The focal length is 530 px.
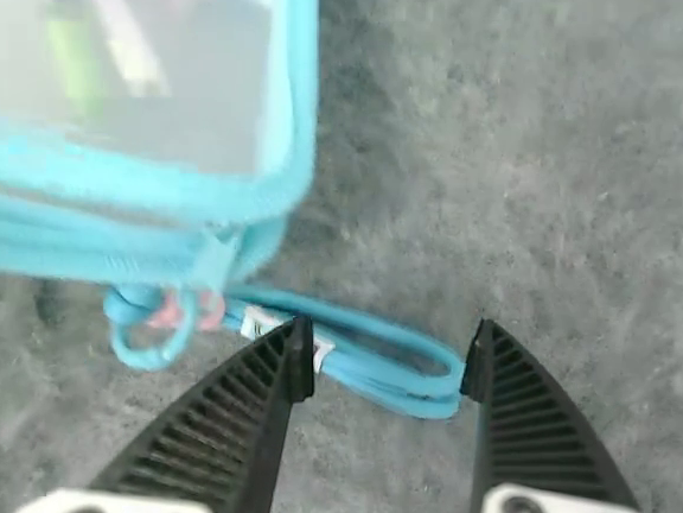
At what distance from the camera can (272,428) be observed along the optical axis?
102mm

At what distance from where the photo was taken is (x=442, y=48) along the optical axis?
20.4cm

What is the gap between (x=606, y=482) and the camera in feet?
0.268

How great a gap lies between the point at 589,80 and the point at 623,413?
0.408ft

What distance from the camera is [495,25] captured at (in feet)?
0.676

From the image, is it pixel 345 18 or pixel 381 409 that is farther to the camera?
pixel 345 18

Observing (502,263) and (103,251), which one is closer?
(103,251)

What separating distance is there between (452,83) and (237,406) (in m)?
0.152

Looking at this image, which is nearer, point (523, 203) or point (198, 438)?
point (198, 438)

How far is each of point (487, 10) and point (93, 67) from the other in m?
0.148

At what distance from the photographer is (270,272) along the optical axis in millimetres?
189

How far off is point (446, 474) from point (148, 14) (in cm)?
19.4

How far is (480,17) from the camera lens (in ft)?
0.677

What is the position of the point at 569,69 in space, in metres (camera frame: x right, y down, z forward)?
(0.088, -0.072, 0.204)

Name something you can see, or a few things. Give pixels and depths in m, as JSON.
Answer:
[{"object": "small pink tag", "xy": [212, 311], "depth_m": 0.172}]

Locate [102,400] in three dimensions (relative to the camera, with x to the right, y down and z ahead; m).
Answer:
(-0.079, 0.047, 0.181)

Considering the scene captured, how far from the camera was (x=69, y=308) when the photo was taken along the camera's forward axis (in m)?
0.185

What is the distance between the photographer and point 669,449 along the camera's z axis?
0.182m
